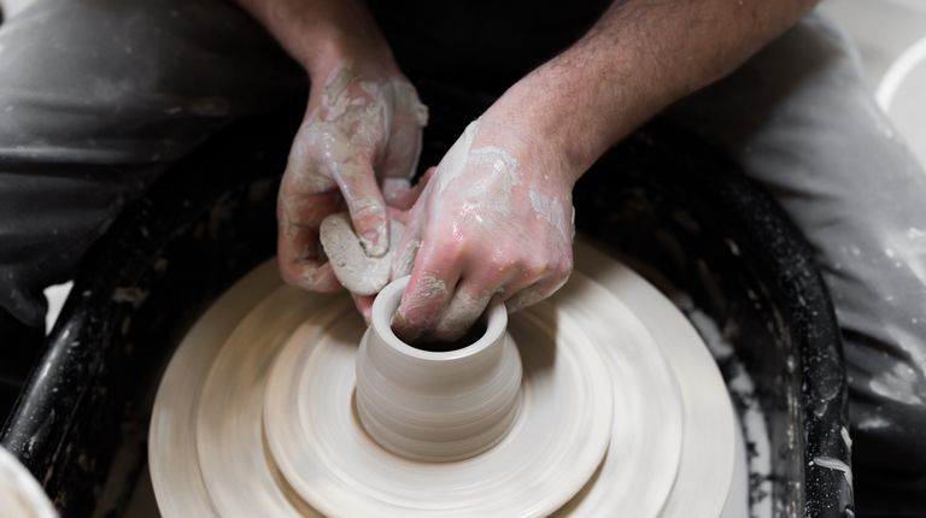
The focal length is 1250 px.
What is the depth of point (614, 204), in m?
1.04
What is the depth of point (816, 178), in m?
0.95
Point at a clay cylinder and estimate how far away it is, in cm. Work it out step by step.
Position in the image: (435, 388)
Opposite edges: (358, 371), (517, 405)
Size in pixels = √((517 − 358)² + (405 − 371)²) = 163 px
True size ≈ 10.0 cm
Depth = focal length × true size ÷ size in pixels = 1250 × 10.0 ÷ 163 = 76.7 cm
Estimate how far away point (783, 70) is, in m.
0.99
